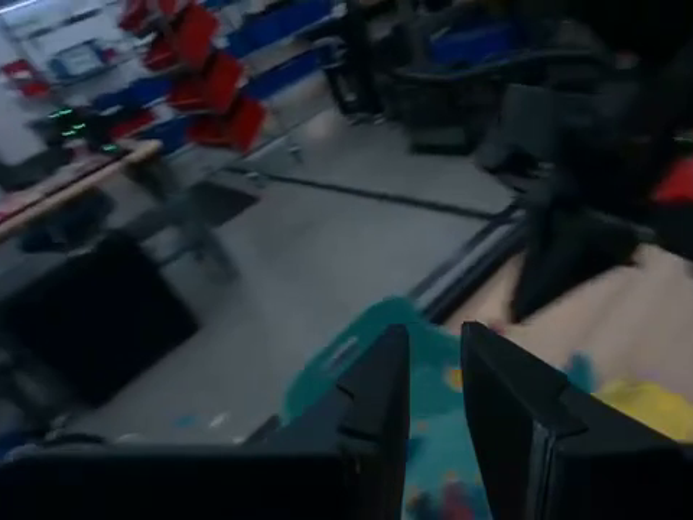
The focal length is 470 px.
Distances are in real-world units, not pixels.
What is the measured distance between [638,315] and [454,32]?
10.583 ft

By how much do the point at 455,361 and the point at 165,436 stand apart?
1.76m

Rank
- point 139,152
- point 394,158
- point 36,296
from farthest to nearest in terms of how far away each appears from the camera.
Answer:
point 394,158 > point 139,152 > point 36,296

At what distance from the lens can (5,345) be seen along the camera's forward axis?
2179 millimetres

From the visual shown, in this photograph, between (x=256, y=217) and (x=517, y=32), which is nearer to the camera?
(x=517, y=32)

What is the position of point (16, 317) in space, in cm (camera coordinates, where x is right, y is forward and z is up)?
(-130.9, 195.8, -22.8)

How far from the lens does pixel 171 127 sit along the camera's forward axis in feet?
13.80

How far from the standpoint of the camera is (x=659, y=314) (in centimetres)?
36.8

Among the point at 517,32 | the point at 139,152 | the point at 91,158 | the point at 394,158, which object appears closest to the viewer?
the point at 139,152

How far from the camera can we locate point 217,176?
183.77 inches

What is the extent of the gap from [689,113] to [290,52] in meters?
4.67

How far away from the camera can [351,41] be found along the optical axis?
369.7 cm

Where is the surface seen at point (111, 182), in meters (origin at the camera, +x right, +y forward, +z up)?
(-1.266, 2.639, 0.418)

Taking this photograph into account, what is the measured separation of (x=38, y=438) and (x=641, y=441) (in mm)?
2573

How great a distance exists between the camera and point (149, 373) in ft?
7.44

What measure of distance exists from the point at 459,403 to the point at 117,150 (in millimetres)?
2500

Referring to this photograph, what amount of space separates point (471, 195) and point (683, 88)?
2250 millimetres

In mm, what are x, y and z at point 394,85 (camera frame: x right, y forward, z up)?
(315, 2997, 1119)

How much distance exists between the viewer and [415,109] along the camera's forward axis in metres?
2.98

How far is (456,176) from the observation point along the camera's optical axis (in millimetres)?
2656

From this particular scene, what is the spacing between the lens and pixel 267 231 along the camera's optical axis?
3118 millimetres

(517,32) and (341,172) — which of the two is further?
(341,172)

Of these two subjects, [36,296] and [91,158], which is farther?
[91,158]
